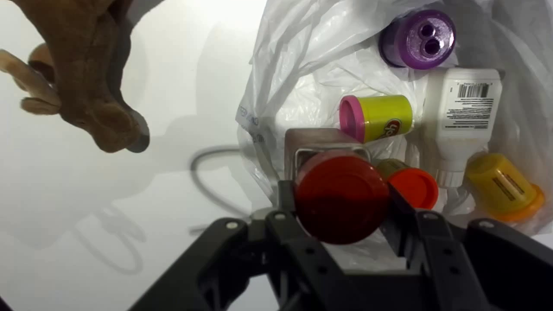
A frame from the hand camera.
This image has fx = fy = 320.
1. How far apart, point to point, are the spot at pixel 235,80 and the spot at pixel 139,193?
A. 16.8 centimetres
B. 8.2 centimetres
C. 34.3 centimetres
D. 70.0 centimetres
A
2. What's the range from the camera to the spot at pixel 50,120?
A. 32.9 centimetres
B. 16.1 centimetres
A
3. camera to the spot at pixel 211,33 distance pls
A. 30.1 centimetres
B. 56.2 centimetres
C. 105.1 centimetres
A
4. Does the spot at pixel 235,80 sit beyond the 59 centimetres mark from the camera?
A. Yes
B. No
B
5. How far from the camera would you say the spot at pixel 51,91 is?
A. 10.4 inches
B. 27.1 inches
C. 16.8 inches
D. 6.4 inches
A
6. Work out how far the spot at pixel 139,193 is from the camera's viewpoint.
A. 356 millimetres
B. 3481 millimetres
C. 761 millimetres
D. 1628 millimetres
A
